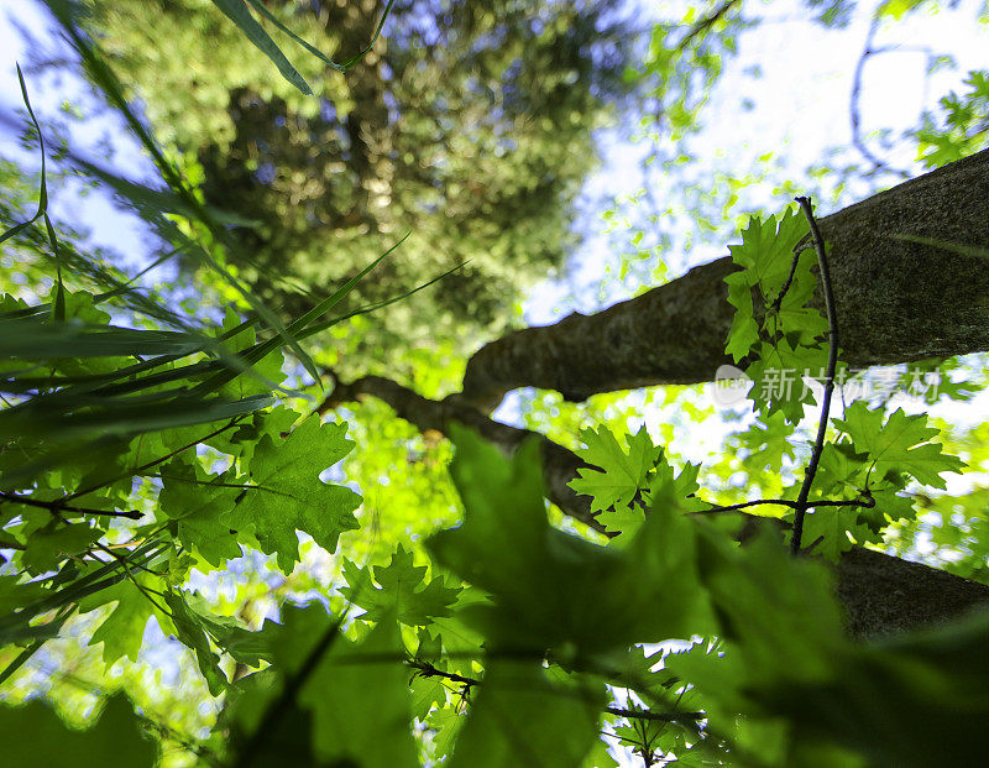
Hey, how wide's the green maple leaf at (564,564)? Roughly is fine. Answer in a sentence. In reality, the green maple leaf at (564,564) is 7cm wide.
depth from camera for the green maple leaf at (564,564)
Roughly is fine. Answer in a sentence. In camera coordinates, the green maple leaf at (564,564) has a depth of 15cm.
